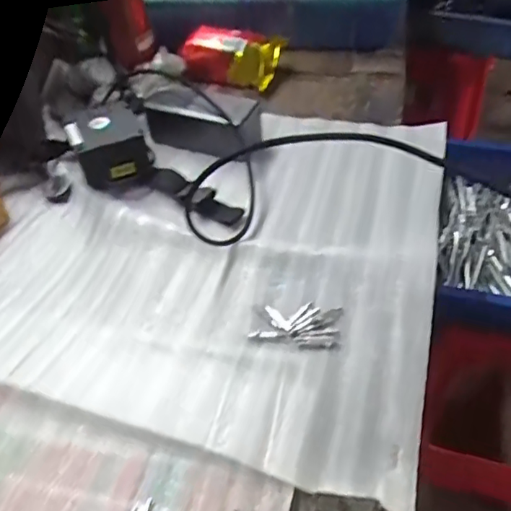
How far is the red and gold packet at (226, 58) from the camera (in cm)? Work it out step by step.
Edge pixels: (180, 47), (278, 64)
Actual size ≈ 13.3 cm
Size in the image = √((278 - 180)² + (64 - 47)²) = 99 px
Focal length ≈ 520 px
Depth = focal length · actual size / size in the image = 520 · 13.3 / 99 = 69.9 cm
